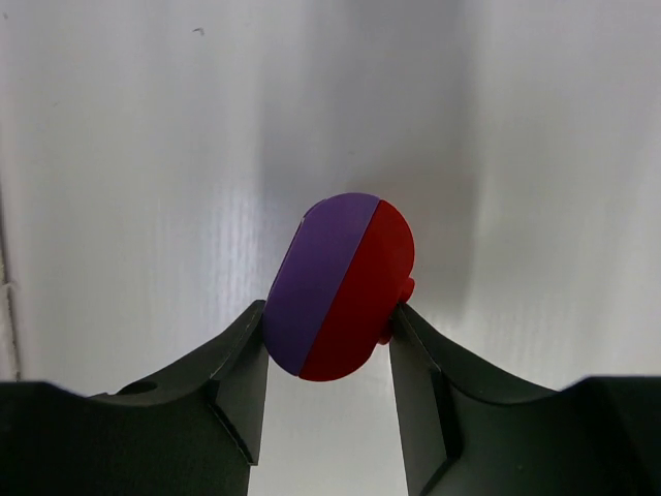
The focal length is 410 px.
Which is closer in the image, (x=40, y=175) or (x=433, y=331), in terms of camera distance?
(x=433, y=331)

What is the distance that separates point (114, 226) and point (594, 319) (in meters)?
0.23

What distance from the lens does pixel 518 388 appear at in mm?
72

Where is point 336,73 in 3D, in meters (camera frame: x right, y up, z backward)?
(-0.001, 0.075, -0.170)

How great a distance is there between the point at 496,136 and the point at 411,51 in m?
0.05

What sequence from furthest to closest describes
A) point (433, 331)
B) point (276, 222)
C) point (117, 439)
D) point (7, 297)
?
1. point (7, 297)
2. point (276, 222)
3. point (433, 331)
4. point (117, 439)

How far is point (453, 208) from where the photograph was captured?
0.17 meters

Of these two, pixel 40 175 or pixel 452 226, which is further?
pixel 40 175

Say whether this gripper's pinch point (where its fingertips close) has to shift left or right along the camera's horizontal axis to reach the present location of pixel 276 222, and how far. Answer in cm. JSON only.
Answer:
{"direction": "left", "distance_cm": 2.6}

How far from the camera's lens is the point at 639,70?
15.3cm

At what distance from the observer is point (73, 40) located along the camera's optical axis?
0.604ft

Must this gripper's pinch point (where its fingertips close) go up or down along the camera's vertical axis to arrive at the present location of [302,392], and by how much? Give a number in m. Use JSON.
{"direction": "down", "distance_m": 0.048}

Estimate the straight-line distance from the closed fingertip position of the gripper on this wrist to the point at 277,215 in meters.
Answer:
0.06

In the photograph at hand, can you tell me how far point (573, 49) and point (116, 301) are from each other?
23.6cm

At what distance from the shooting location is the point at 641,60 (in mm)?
152

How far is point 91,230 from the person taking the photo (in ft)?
0.67

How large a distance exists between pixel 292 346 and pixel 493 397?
74mm

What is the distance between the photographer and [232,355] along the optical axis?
0.306ft

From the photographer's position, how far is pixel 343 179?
0.18 metres

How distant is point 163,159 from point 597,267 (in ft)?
0.65

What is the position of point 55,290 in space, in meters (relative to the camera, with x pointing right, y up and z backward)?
(-0.150, -0.020, -0.213)

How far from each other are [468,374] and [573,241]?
4.61 inches

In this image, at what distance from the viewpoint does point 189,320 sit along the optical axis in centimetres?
20.5

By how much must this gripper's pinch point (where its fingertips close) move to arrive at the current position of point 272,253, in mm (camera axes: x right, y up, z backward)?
(-28, 21, -42)

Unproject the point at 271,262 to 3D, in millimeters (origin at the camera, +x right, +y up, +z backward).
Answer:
(-31, -5, -192)

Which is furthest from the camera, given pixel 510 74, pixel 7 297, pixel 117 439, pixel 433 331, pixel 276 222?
pixel 7 297
